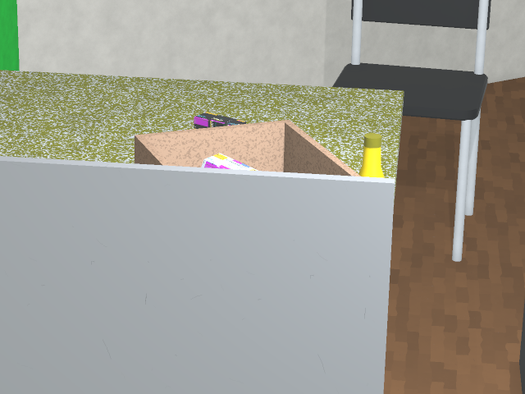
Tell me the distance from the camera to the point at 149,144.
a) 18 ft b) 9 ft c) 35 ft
b
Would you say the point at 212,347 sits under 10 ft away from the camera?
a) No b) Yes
b
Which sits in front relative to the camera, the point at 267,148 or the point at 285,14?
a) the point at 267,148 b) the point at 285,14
a
